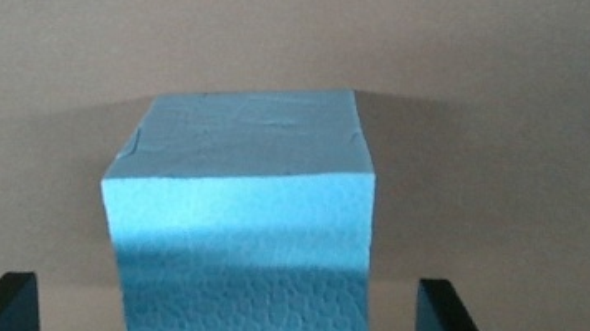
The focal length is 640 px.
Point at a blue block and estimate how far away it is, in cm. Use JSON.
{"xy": [239, 194], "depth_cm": 13.0}
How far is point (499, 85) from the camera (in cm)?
18.4
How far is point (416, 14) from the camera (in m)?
0.180
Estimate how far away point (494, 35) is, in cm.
18.1
